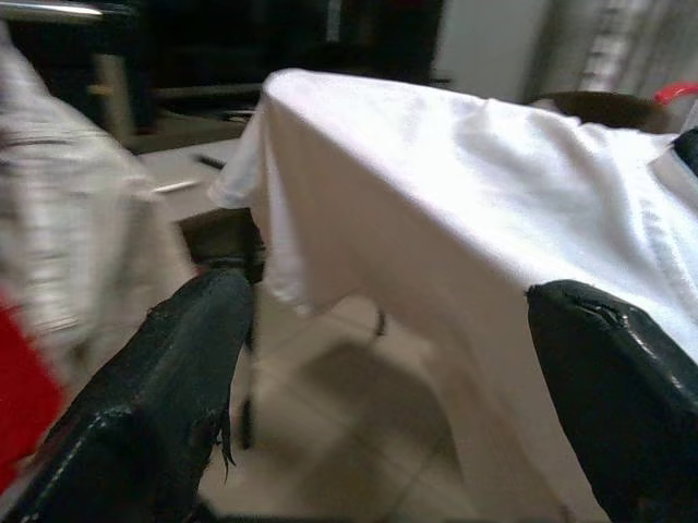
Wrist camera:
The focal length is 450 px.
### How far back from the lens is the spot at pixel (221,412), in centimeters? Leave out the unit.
7.7

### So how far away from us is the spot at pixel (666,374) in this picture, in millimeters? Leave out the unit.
64

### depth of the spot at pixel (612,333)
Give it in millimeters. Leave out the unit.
72

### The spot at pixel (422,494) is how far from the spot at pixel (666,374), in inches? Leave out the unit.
37.1

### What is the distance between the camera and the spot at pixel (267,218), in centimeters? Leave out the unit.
52.0

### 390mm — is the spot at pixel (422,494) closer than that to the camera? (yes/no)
No.

